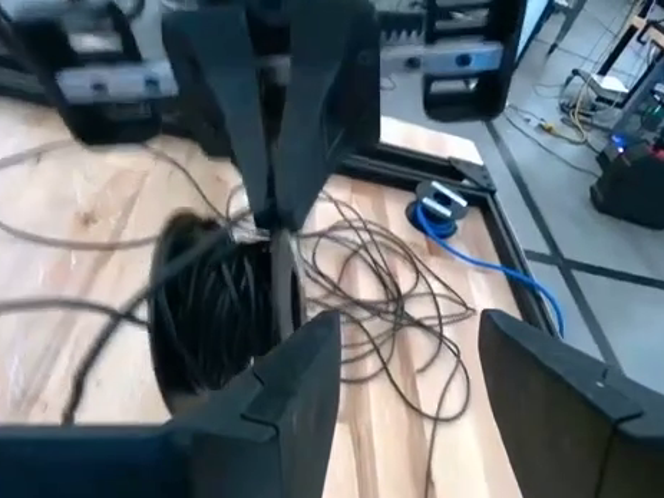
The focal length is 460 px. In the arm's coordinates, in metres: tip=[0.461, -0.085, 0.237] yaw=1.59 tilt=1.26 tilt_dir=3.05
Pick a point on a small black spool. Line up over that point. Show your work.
Small black spool: at (214, 327)
Going straight down, the gripper lands: below the picture
Offset right in the picture ≈ -0.045 m
Offset up in the picture ≈ 0.010 m
Picture right, in the arm's axes = (cos(yaw), sin(yaw)) = (cos(1.59), sin(1.59)) = (-0.019, 1.000)
Picture up, in the arm's axes = (-sin(yaw), cos(yaw)) = (-1.000, -0.019)
Move = offset right × picture right + offset up × picture up = -0.045 × (-0.019, 1.000) + 0.010 × (-1.000, -0.019) = (-0.009, -0.045) m
New position = tip + move = (0.461, -0.085) + (-0.009, -0.045) = (0.452, -0.130) m
Length of the move = √((-0.009)² + (-0.045)²) = 0.046 m
Lined up to begin with (within 0.02 m)? 0.046 ≥ 0.02, so no
